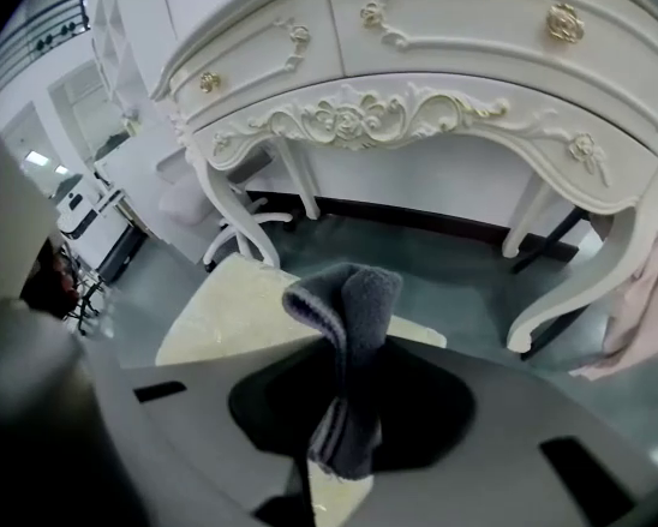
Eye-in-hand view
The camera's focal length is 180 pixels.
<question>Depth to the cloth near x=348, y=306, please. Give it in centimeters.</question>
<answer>9.7 centimeters.</answer>
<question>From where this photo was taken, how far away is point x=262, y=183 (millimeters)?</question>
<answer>1036 millimeters.</answer>
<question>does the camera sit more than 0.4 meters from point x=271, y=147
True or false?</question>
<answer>True.</answer>
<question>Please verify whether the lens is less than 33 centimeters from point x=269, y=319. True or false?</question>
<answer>True.</answer>
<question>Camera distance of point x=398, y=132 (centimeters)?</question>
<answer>16.1 centimeters.</answer>
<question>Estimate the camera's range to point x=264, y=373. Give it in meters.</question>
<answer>0.067 meters.</answer>
